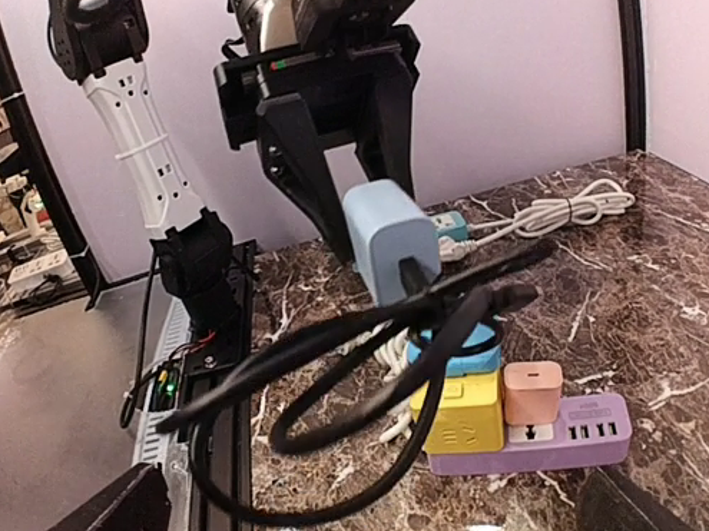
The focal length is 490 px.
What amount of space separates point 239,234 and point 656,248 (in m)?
0.62

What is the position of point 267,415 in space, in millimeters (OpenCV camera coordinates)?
(-86, 147, 460)

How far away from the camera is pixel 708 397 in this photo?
0.34m

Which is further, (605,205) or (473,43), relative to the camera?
(473,43)

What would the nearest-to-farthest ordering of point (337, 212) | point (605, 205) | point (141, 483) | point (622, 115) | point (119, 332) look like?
point (141, 483)
point (337, 212)
point (605, 205)
point (119, 332)
point (622, 115)

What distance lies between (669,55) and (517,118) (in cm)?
29.7

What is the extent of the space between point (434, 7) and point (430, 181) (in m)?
0.28

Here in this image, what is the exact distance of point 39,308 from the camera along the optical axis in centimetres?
78.2

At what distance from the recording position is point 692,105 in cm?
63.7

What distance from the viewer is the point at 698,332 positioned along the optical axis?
15.69 inches

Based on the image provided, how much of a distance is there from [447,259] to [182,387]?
34.8 centimetres

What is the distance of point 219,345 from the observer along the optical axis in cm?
56.3

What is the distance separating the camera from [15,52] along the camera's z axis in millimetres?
576

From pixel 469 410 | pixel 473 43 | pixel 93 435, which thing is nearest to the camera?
pixel 469 410

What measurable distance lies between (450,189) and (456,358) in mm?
531

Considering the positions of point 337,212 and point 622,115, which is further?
point 622,115

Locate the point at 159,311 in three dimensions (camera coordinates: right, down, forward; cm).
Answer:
(-28.2, 6.7, 67.2)

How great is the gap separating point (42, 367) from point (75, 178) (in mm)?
300

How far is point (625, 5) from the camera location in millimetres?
678

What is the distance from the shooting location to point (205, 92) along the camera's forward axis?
0.67 metres

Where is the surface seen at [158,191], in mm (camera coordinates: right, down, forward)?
(-209, -78, 490)

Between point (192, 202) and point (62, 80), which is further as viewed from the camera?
point (62, 80)

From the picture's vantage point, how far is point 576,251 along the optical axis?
56.5 centimetres
